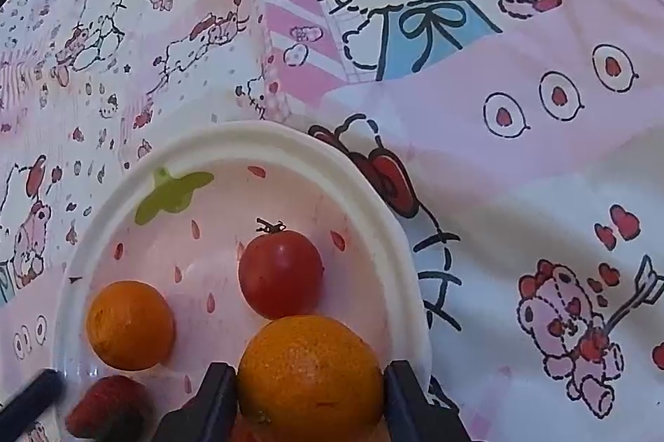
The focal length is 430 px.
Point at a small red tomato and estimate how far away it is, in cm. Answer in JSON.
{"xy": [280, 264], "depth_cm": 15.3}
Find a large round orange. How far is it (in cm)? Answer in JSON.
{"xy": [308, 378], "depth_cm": 10.5}
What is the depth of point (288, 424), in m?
0.10
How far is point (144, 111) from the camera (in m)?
0.23
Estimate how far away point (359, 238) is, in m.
0.15
